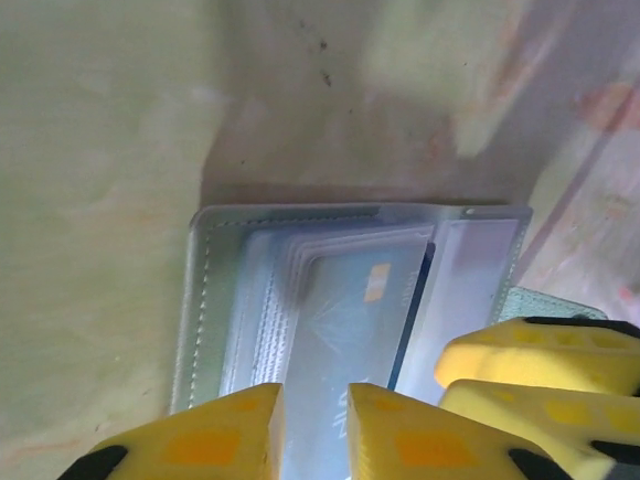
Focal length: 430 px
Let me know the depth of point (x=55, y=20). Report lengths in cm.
6.4 centimeters
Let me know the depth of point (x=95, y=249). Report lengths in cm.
7.9 centimeters
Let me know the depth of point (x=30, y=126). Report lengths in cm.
6.6 centimeters
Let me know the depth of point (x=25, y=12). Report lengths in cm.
6.1 centimeters
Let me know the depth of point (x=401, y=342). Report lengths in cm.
14.3 centimeters
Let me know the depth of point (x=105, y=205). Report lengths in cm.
7.8 centimeters
